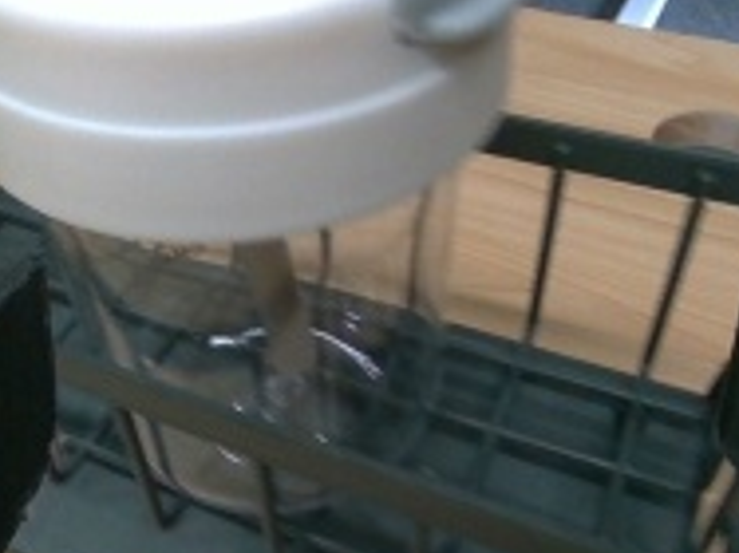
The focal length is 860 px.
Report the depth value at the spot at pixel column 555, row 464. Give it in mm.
200 mm.

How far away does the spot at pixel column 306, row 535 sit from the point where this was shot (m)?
0.194 m.

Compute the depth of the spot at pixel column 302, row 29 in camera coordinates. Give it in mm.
93 mm.

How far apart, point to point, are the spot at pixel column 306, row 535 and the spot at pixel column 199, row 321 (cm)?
8.7 cm.

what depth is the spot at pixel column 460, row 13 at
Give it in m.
0.101 m.

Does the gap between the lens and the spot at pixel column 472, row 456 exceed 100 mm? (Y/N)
Y.

